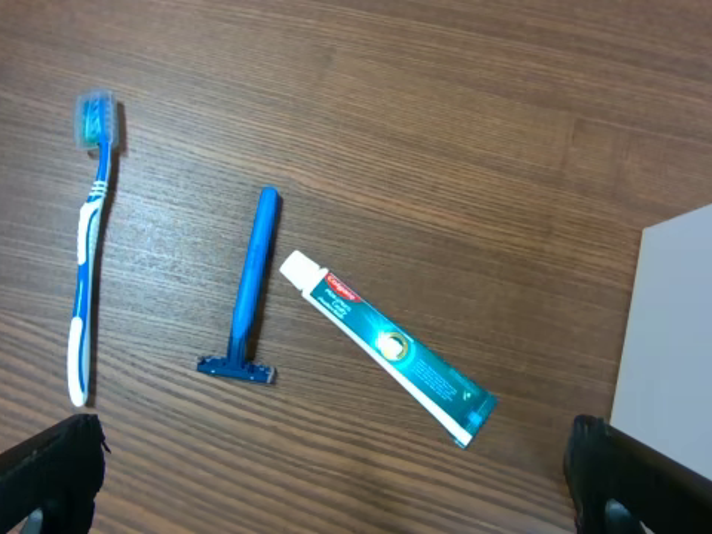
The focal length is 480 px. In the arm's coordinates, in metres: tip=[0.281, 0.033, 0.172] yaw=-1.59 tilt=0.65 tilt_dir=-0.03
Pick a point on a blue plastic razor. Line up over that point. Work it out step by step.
Blue plastic razor: at (233, 365)
Going straight down, the gripper lands at: (329, 388)
Gap right in the picture ≈ -0.053 m
Gap up in the picture ≈ 0.012 m
Picture right, in the arm's axes = (cos(yaw), sin(yaw)) = (cos(-1.59), sin(-1.59)) = (-0.019, -1.000)
Picture up, in the arm's axes = (-sin(yaw), cos(yaw)) = (1.000, -0.019)
Move = gap right × picture right + gap up × picture up = -0.053 × (-0.019, -1.000) + 0.012 × (1.000, -0.019) = (0.013, 0.053) m
Goal = tip + move = (0.281, 0.033) + (0.013, 0.053) = (0.294, 0.086) m
Length of the move = √(0.013² + 0.053²) = 0.055 m
Lined up before moving (within 0.02 m)? 0.055 ≥ 0.02, so no
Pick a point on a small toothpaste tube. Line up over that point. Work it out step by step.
Small toothpaste tube: at (457, 401)
Going straight down, the gripper lands at: (329, 388)
Gap right in the picture ≈ 0.071 m
Gap up in the picture ≈ -0.006 m
Picture right, in the arm's axes = (cos(yaw), sin(yaw)) = (cos(-1.59), sin(-1.59)) = (-0.019, -1.000)
Picture up, in the arm's axes = (-sin(yaw), cos(yaw)) = (1.000, -0.019)
Move = gap right × picture right + gap up × picture up = 0.071 × (-0.019, -1.000) + (-0.006) × (1.000, -0.019) = (-0.007, -0.071) m
Goal = tip + move = (0.281, 0.033) + (-0.007, -0.071) = (0.274, -0.038) m
Length of the move = √((-0.007)² + (-0.071)²) = 0.071 m
Lined up before moving (within 0.02 m)? 0.071 ≥ 0.02, so no
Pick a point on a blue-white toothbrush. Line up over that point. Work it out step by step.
Blue-white toothbrush: at (94, 125)
Going straight down, the gripper lands at: (329, 388)
Gap right in the picture ≈ -0.146 m
Gap up in the picture ≈ 0.153 m
Picture right, in the arm's axes = (cos(yaw), sin(yaw)) = (cos(-1.59), sin(-1.59)) = (-0.019, -1.000)
Picture up, in the arm's axes = (-sin(yaw), cos(yaw)) = (1.000, -0.019)
Move = gap right × picture right + gap up × picture up = -0.146 × (-0.019, -1.000) + 0.153 × (1.000, -0.019) = (0.156, 0.143) m
Goal = tip + move = (0.281, 0.033) + (0.156, 0.143) = (0.437, 0.176) m
Length of the move = √(0.156² + 0.143²) = 0.212 m
Lined up before moving (within 0.02 m)? 0.212 ≥ 0.02, so no
